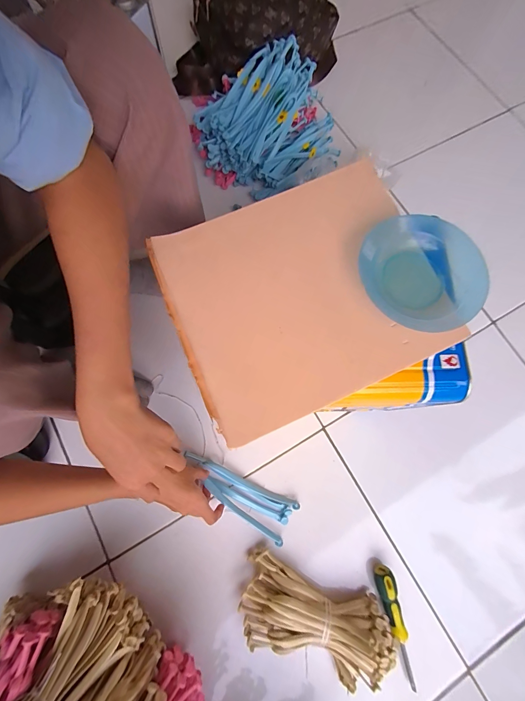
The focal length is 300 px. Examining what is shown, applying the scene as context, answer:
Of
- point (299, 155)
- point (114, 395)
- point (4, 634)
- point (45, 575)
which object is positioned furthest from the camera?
point (299, 155)

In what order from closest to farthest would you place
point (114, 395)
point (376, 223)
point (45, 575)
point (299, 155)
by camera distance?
point (114, 395) → point (376, 223) → point (45, 575) → point (299, 155)

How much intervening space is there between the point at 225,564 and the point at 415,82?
1.294 meters

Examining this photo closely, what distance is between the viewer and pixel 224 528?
0.493m

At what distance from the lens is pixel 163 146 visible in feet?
0.976

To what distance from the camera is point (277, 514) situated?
1.611 feet

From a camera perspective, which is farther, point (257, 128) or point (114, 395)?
point (257, 128)

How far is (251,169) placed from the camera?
0.604m

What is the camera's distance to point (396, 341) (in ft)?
1.048

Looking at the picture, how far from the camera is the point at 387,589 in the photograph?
45.0cm

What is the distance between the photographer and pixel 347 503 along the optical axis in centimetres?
50.4

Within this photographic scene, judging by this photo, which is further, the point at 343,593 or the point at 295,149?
the point at 295,149

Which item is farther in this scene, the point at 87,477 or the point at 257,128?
the point at 257,128

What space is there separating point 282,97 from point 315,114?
0.159 meters

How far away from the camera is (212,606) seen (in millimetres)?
466

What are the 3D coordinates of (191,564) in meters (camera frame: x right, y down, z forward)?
(-0.113, 0.338, 0.481)

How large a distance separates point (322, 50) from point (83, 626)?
107.1 centimetres

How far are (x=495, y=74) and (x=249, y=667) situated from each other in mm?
1855

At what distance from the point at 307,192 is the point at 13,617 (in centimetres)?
65.0

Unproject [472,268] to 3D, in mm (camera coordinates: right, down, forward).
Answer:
(221, -86, 321)

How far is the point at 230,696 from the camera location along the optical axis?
1.660 feet

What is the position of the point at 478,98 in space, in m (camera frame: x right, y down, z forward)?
(0.578, -0.674, 0.810)

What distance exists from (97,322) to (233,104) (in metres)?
0.549
